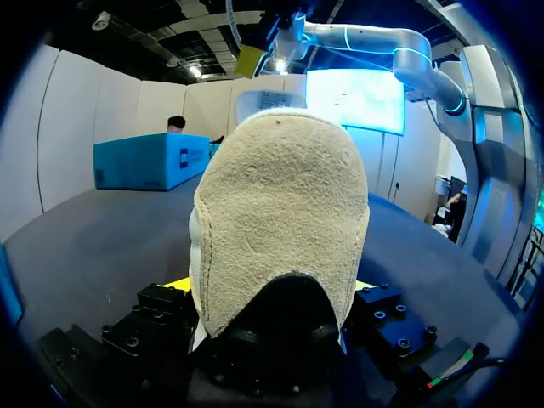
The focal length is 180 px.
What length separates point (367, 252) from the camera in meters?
0.206

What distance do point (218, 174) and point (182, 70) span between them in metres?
5.484

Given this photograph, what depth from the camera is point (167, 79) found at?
313.8cm

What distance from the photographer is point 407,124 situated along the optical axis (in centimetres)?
172.1

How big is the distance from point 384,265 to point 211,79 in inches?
214.96

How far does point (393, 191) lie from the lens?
2076mm

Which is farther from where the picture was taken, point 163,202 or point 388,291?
point 163,202

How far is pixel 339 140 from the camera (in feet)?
0.189

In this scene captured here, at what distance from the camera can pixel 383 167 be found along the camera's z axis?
201.6 cm

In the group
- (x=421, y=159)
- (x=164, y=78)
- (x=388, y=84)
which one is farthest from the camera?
(x=164, y=78)

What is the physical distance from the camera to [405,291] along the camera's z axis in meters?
0.129

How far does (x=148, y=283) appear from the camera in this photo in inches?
4.74

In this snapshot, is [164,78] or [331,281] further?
[164,78]

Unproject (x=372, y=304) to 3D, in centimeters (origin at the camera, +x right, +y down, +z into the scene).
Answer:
(4.6, 4.3, 6.3)

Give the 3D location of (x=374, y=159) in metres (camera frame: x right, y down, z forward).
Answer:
(1.330, -0.625, 1.964)

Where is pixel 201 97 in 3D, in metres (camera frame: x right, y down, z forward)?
(-1.048, -1.679, 2.200)

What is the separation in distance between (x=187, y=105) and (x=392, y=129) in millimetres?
2745

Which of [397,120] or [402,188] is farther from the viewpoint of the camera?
[402,188]

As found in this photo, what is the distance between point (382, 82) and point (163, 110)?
2.754 metres

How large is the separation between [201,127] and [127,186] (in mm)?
2361

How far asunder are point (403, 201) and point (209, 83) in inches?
131.90

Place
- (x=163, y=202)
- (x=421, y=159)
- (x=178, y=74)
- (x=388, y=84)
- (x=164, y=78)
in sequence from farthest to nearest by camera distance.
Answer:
(x=178, y=74)
(x=164, y=78)
(x=421, y=159)
(x=388, y=84)
(x=163, y=202)

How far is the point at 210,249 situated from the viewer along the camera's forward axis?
0.057 meters
